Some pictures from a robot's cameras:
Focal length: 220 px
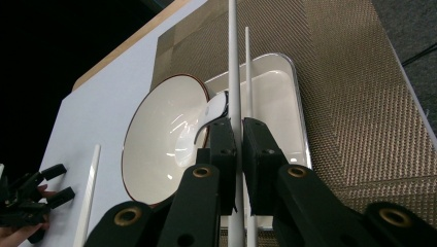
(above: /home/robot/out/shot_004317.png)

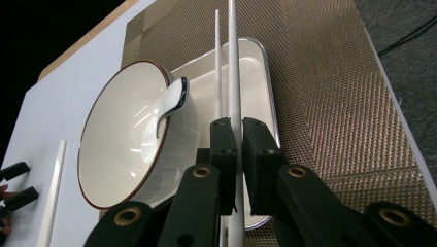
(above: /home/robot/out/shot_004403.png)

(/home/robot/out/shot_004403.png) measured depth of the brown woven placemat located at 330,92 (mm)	155
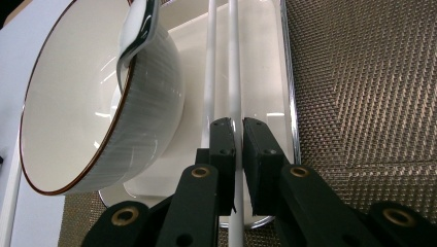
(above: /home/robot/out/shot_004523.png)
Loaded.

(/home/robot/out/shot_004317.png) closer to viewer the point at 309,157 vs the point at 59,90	point at 309,157
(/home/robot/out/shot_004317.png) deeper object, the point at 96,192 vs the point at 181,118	point at 96,192
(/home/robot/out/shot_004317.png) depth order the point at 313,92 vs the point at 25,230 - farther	point at 25,230
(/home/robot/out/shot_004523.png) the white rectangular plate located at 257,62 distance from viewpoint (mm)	136
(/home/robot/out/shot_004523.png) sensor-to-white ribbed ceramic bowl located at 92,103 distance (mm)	172
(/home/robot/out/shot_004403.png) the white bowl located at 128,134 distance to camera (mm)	221
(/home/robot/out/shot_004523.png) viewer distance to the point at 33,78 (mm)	151
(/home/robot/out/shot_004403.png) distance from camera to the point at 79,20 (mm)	1295
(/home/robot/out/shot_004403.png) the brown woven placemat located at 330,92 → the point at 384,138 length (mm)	44
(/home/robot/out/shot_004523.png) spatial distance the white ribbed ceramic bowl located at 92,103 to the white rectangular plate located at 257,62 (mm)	128
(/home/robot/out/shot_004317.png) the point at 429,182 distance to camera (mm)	128
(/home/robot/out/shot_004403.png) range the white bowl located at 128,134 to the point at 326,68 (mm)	184
